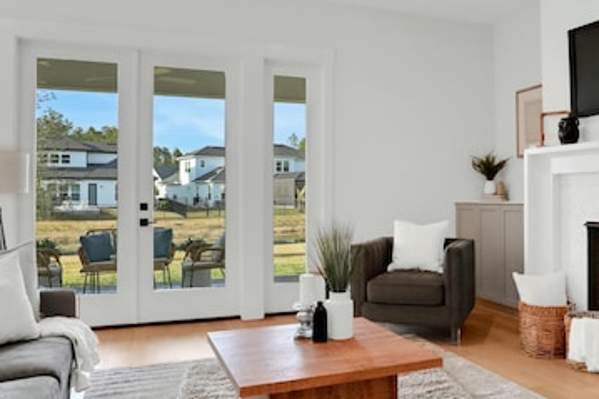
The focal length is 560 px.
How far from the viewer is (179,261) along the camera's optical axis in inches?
194

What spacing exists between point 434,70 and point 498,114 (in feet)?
2.66

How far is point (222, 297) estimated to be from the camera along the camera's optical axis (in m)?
4.99

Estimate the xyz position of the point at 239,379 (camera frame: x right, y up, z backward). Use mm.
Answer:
(-215, -675, -2148)

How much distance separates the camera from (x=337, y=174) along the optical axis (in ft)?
16.8

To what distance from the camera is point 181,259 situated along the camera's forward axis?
492cm

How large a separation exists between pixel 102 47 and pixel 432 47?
298cm

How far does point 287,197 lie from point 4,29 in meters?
2.50

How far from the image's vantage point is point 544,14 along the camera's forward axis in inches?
157

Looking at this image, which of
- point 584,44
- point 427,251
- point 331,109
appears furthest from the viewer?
point 331,109

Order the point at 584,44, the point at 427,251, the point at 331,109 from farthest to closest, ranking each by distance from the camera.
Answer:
the point at 331,109, the point at 427,251, the point at 584,44

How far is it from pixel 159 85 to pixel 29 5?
3.48 ft

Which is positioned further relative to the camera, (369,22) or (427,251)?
(369,22)

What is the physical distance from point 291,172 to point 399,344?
2.79 m

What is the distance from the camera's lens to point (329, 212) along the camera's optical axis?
16.7 ft

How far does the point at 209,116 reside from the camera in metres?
4.96

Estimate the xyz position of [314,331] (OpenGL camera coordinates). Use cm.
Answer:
(8, -62, -263)

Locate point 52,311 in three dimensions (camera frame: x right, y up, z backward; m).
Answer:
(-1.22, -0.56, -3.03)

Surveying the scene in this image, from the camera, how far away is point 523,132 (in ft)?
16.5

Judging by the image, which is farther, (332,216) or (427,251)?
(332,216)

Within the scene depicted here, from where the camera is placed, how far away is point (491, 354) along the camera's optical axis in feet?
11.7

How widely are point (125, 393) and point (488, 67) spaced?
4.46 meters
